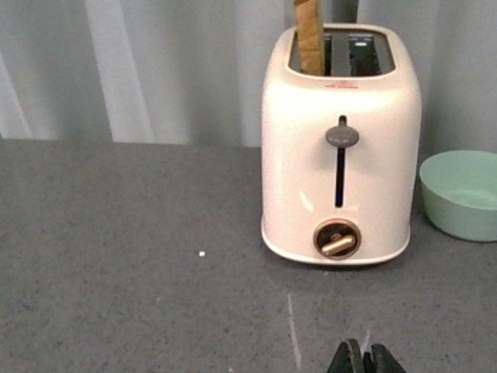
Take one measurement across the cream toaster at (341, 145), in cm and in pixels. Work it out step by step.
Actual size ≈ 12.4 cm
Edges: (262, 145), (417, 145)
Apparent size = 417 − 262 = 155 px
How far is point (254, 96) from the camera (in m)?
0.688
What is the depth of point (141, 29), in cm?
63.6
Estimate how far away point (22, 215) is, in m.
0.592
